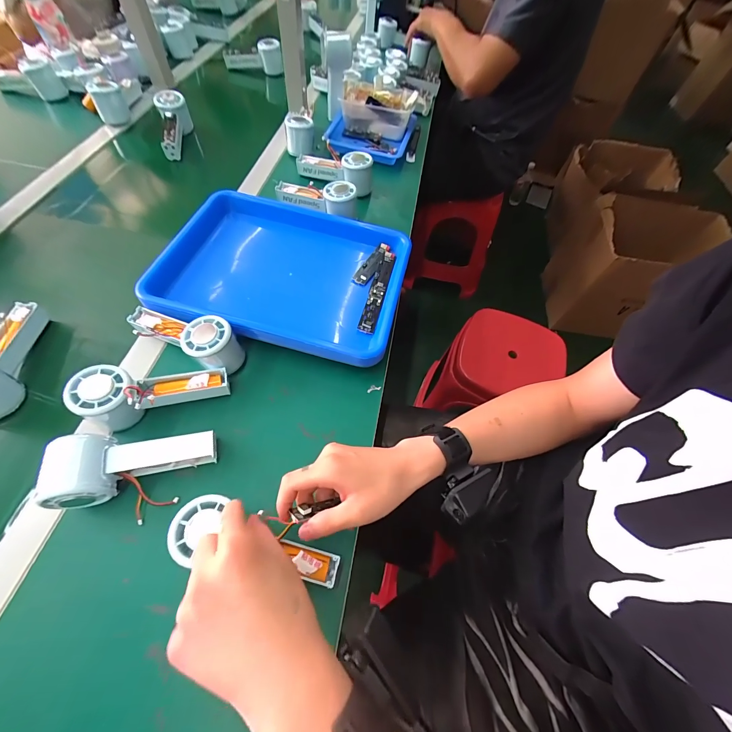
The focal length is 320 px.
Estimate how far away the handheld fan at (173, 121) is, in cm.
67.4
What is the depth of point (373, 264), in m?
0.510
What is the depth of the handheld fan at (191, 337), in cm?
41.5
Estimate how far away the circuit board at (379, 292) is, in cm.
48.6
